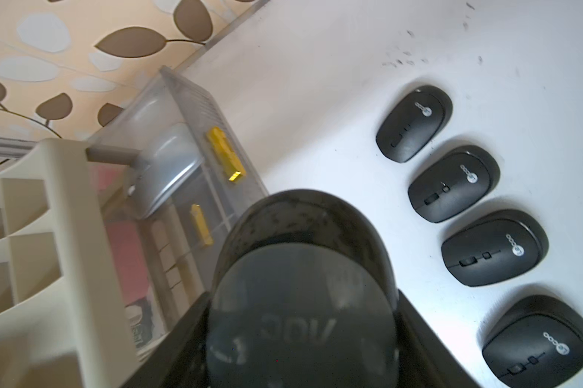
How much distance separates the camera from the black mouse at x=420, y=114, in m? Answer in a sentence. In camera coordinates, the black mouse at x=420, y=114 has a depth of 0.298 meters.
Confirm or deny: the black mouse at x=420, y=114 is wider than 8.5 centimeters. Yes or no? no
